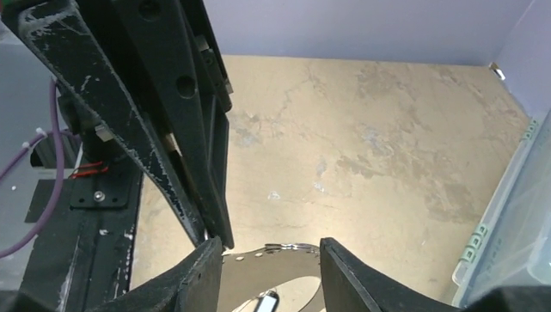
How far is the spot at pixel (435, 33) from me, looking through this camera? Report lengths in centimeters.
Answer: about 79 cm
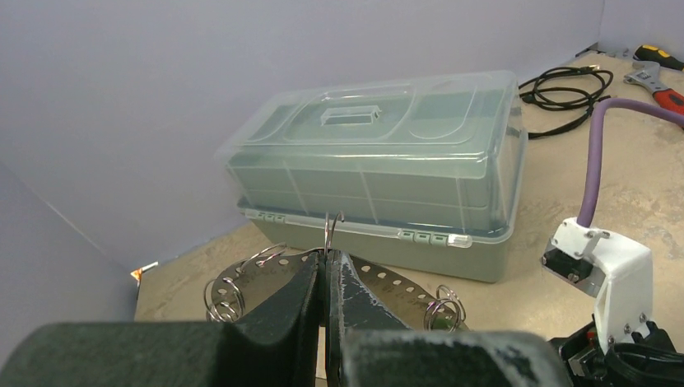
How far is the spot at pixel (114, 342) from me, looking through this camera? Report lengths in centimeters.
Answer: about 3 cm
